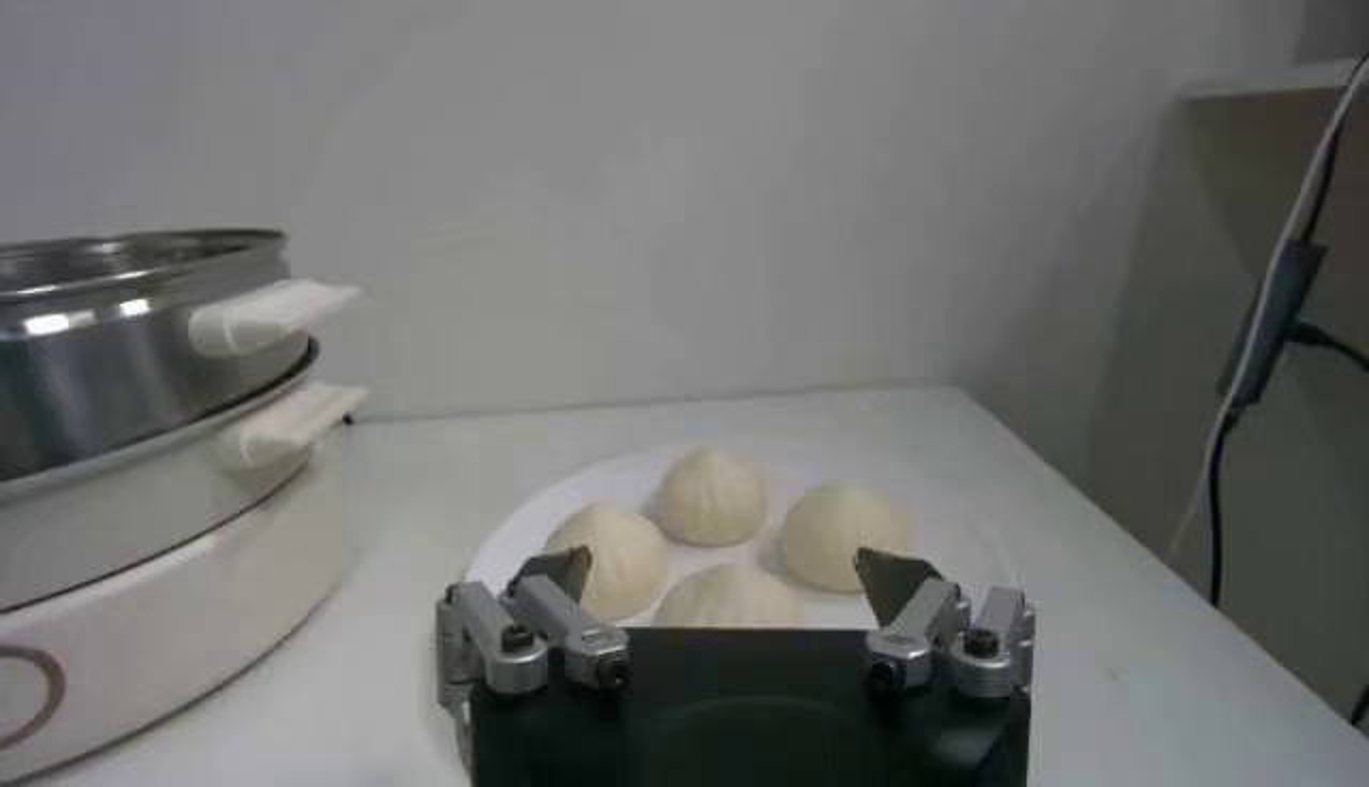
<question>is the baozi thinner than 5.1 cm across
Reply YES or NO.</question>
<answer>NO</answer>
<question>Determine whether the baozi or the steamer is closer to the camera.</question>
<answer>the steamer</answer>
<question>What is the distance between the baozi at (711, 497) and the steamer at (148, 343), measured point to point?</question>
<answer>roughly 31.0 cm</answer>
